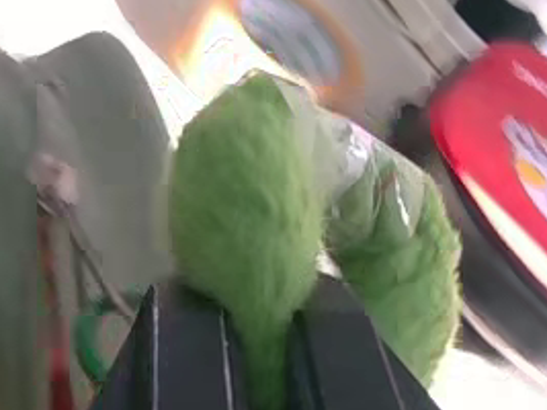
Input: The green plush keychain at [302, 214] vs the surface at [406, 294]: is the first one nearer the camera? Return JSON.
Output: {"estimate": true}
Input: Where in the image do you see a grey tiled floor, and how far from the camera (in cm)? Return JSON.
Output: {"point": null, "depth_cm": null}
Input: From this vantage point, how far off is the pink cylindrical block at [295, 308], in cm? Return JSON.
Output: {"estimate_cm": null}
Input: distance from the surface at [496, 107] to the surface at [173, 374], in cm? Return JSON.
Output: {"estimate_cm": 45.8}
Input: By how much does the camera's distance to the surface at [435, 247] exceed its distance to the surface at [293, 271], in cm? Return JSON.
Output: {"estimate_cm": 3.7}
